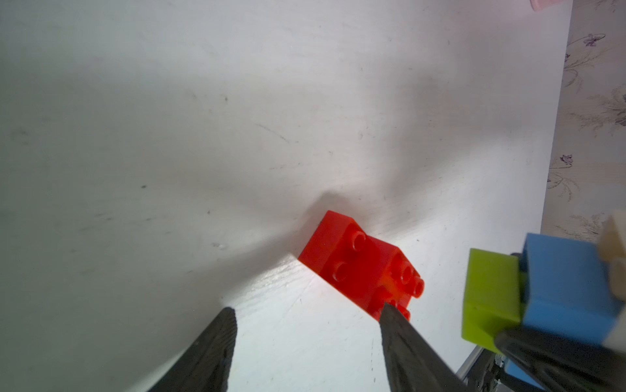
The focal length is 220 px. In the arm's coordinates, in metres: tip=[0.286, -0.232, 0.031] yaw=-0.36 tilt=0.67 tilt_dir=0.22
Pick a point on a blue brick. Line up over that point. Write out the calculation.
Blue brick: pixel (569, 288)
Where the gripper would land: (285, 292)
Error right in the image ≈ 0.087 m
Error up in the image ≈ 0.013 m
Image right, in the arm's axes = (cos(yaw), sin(yaw)) = (cos(-0.36), sin(-0.36)) = (0.936, -0.352)
Image up, in the arm's axes = (-sin(yaw), cos(yaw)) = (0.352, 0.936)
Move = error right · image right + error up · image up = 0.087 · (0.936, -0.352) + 0.013 · (0.352, 0.936) = (0.086, -0.018) m
Goal = tip + move = (0.286, -0.232) + (0.086, -0.018) = (0.372, -0.250) m
Distance to move = √(0.086² + (-0.018)²) = 0.088 m
Lined up before moving (within 0.02 m)? 0.088 ≥ 0.02, so no
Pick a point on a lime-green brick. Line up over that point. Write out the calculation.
Lime-green brick: pixel (491, 295)
Where the gripper would land: (285, 292)
Error right in the image ≈ 0.079 m
Error up in the image ≈ 0.002 m
Image right, in the arm's axes = (cos(yaw), sin(yaw)) = (cos(-0.36), sin(-0.36)) = (0.936, -0.352)
Image up, in the arm's axes = (-sin(yaw), cos(yaw)) = (0.352, 0.936)
Move = error right · image right + error up · image up = 0.079 · (0.936, -0.352) + 0.002 · (0.352, 0.936) = (0.075, -0.026) m
Goal = tip + move = (0.286, -0.232) + (0.075, -0.026) = (0.361, -0.258) m
Distance to move = √(0.075² + (-0.026)²) = 0.079 m
Lined up before moving (within 0.02 m)? 0.079 ≥ 0.02, so no
